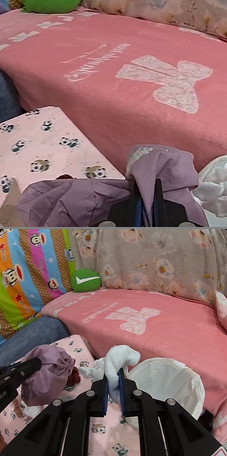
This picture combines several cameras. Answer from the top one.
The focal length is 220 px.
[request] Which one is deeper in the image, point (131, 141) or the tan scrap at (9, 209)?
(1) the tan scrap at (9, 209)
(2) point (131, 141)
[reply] 2
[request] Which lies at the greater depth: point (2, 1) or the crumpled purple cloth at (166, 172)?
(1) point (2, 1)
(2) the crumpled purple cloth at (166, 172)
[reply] 1
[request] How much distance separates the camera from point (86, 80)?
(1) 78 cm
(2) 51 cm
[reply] 2
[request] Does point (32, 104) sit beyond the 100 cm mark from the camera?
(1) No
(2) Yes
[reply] 1
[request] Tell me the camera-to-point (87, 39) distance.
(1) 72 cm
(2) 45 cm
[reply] 1
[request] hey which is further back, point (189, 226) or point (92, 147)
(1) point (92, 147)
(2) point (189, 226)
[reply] 1
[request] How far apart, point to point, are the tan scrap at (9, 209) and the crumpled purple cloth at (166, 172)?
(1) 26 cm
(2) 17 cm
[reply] 1
